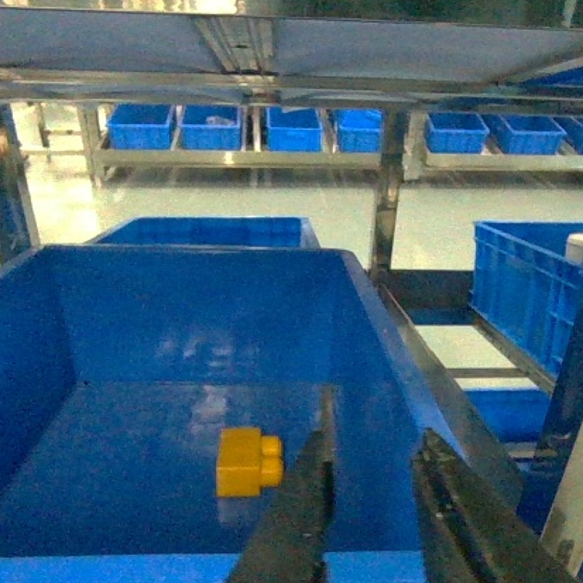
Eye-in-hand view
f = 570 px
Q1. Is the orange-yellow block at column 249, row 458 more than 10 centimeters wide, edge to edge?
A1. No

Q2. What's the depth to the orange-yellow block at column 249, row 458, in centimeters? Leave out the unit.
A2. 50

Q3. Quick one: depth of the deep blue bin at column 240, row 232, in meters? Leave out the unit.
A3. 1.06

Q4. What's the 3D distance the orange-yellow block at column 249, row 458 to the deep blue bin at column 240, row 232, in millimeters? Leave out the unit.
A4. 639

